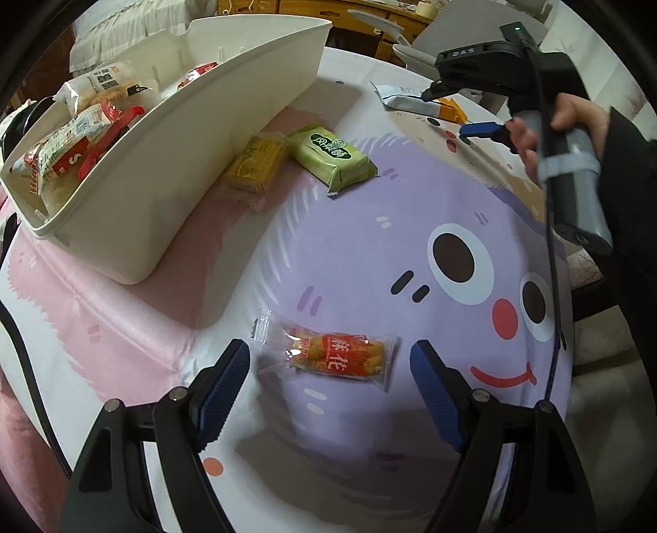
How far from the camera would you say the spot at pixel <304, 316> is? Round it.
Around 14 cm.
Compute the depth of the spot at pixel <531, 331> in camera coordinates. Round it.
Around 16 cm.
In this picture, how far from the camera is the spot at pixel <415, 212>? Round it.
Around 18 cm.
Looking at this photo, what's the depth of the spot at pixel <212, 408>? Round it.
Around 7 cm.
